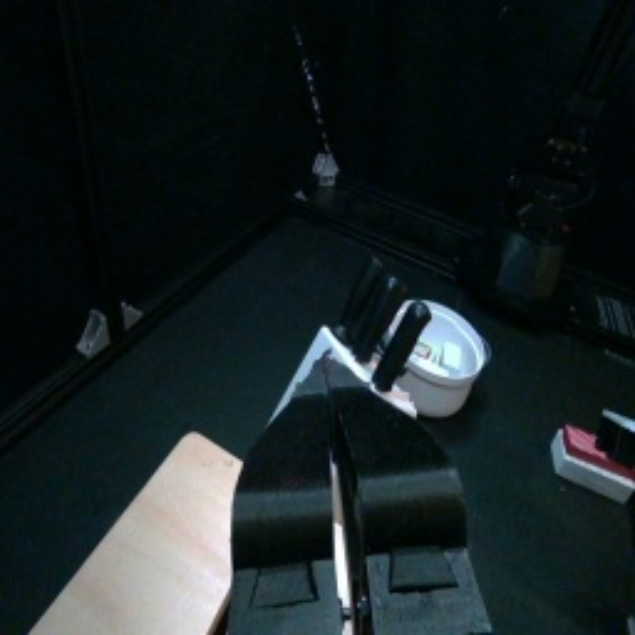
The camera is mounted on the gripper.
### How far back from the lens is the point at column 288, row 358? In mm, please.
The distance between the lens and the point at column 288, row 358 is 529 mm.

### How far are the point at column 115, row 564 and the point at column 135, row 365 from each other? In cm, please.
The actual distance between the point at column 115, row 564 and the point at column 135, row 365 is close to 25.1 cm.

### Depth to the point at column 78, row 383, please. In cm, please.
The distance between the lens and the point at column 78, row 383 is 44.9 cm.

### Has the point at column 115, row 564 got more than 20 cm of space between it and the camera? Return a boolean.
True

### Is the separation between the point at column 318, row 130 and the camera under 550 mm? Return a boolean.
False

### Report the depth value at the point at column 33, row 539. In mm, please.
Relative to the camera, the point at column 33, row 539 sits at a depth of 336 mm.

